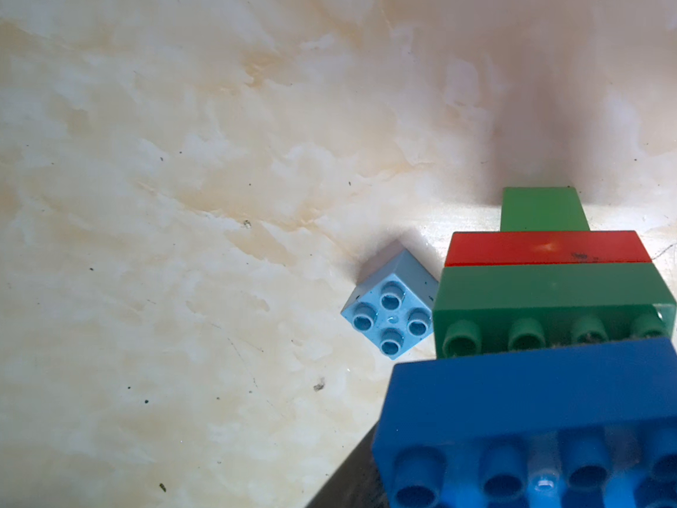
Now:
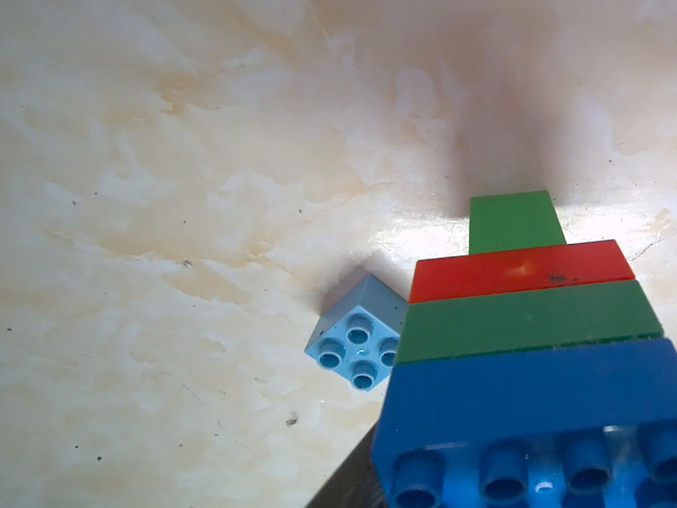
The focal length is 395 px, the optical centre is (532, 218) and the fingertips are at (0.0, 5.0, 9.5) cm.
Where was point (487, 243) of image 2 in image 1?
[516, 224]
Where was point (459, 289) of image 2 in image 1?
[489, 258]
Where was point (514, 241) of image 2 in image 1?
[542, 224]
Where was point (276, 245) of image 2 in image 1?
[325, 213]
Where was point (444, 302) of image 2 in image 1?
[475, 268]
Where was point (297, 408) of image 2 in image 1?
[325, 374]
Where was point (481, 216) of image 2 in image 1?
[512, 202]
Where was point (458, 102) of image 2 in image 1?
[499, 94]
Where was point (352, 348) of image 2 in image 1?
[383, 314]
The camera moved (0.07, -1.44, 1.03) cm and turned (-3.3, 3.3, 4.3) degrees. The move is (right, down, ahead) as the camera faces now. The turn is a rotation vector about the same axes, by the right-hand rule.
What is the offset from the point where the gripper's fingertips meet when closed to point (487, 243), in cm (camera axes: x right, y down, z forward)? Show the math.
In image 1: (516, 224)
Lens distortion: small
Corrected for the turn = (516, 224) rotated by (3.3, -3.3, -4.3) degrees = (493, 203)
Parallax in y = 203 - 243 = -40 px
Pixels from centre = 203 - 218 = -15 px
Depth = (focal length · move down - pixels from centre · move ahead) / parallax = (395 · (-1.44) - (-15) · 1.03) / (-40) = (-568.8 - (-15.45)) / (-40) = -553.35 / (-40) = 13.8 cm
Right of the camera = (x - centre x) · depth / focal length = (487 - 532) · 13.8 / 395 = -1.6 cm
Down from the camera = (y - centre y) · depth / focal length = (243 - 218) · 13.8 / 395 = 0.9 cm
Offset = (right, down, depth) - fingertips = (-1.6, 0.9, 13.8) - (0.0, 5.0, 9.5) = (-1.6, -4.1, 4.3) cm
Between the fingers? no
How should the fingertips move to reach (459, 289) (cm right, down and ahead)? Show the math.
In image 1: (489, 258)
Lens distortion: small
Corrected for the turn = (489, 258) rotated by (3.3, -3.3, -4.3) degrees = (468, 239)
Parallax in y = 239 - 289 = -50 px
Pixels from centre = 239 - 218 = 21 px
Depth = (focal length · move down - pixels from centre · move ahead) / parallax = (395 · (-1.44) - 21 · 1.03) / (-50) = (-568.8 - 21.63) / (-50) = -590.43 / (-50) = 11.8 cm
Right of the camera = (x - centre x) · depth / focal length = (459 - 532) · 11.8 / 395 = -2.2 cm
Down from the camera = (y - centre y) · depth / focal length = (289 - 218) · 11.8 / 395 = 2.1 cm
Offset = (right, down, depth) - fingertips = (-2.2, 2.1, 11.8) - (0.0, 5.0, 9.5) = (-2.2, -2.9, 2.3) cm
Between the fingers? no
